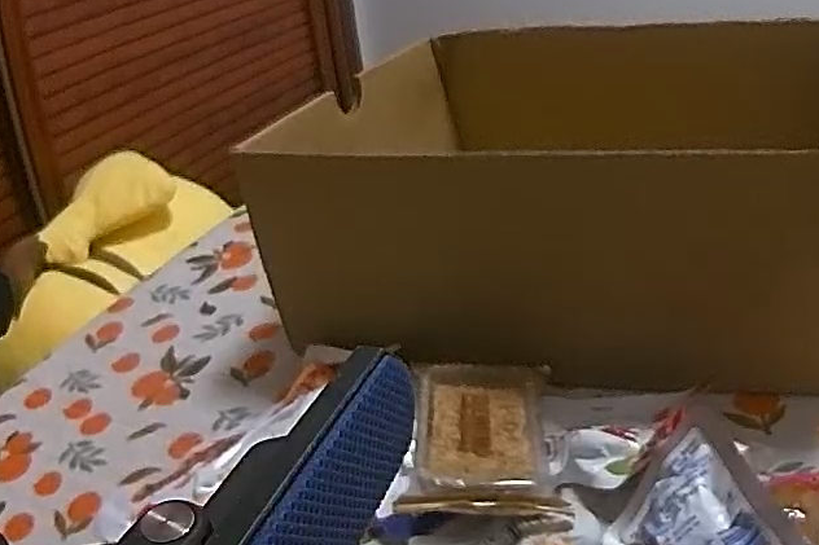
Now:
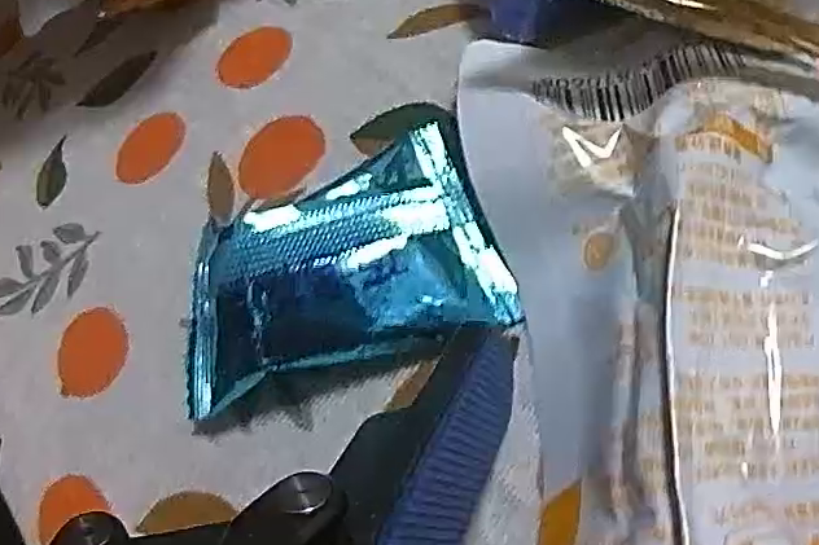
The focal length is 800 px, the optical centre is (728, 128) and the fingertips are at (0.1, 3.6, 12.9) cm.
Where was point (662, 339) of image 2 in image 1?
out of view
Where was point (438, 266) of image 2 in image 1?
out of view
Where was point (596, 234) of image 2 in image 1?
out of view
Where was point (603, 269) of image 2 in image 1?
out of view
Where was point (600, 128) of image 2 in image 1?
out of view
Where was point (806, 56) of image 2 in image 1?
[550, 512]
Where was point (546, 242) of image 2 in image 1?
out of view
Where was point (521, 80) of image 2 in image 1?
out of view
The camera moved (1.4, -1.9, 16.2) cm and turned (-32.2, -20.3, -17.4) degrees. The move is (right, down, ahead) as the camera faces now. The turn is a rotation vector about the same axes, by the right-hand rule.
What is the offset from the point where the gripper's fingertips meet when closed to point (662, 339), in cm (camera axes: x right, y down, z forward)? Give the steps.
Same point in image 1: out of view, so can't triangulate
Estimated depth ≈ 10.5 cm
Right of the camera = (x − centre x) × depth / focal length = (662 − 728) × 10.5 / 800 = -0.9 cm
Down from the camera = (y − centre y) × depth / focal length = (339 − 128) × 10.5 / 800 = 2.8 cm
From the fingertips = (right, down, depth) − fingertips = (-0.9, 2.8, 10.5) − (0.1, 3.6, 12.9) = (-1.0, -0.8, -2.4) cm
Between the fingers? maybe
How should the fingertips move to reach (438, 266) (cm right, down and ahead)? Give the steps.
Same point in image 1: out of view, so can't triangulate
Estimated depth ≈ 12.3 cm
Right of the camera ≈ -4.7 cm
Down from the camera ≈ 2.2 cm
From the fingertips = (right, down, depth) − fingertips = (-4.7, 2.2, 12.3) − (0.1, 3.6, 12.9) = (-4.8, -1.4, -0.6) cm
Between the fingers? maybe
